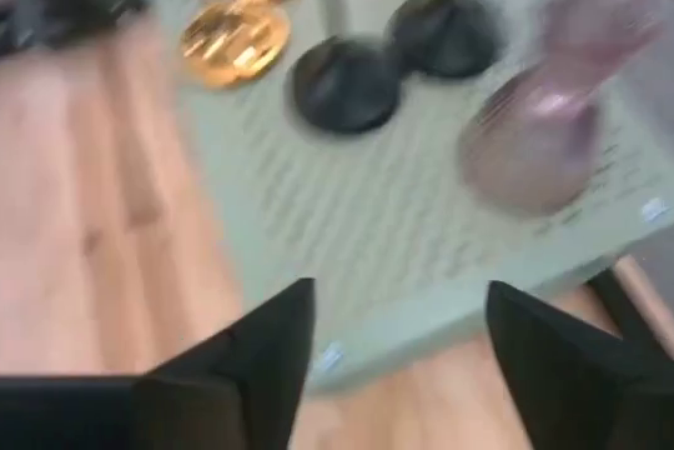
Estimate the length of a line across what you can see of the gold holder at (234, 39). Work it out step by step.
True span ~ 6.9 cm
Opposite edges: (184, 56), (289, 24)
Span in the image = sqrt((289 - 184)**2 + (56 - 24)**2) = 110 px
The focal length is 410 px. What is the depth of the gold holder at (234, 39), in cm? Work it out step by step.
Distance from the camera = focal length * true span / span in the image = 410 * 6.9 / 110 = 25.7 cm
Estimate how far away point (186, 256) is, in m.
0.373
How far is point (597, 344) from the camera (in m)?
0.068
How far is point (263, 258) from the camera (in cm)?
20.3
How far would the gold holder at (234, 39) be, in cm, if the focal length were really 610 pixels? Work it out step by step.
Distance from the camera = focal length * true span / span in the image = 610 * 6.9 / 110 = 38.3 cm
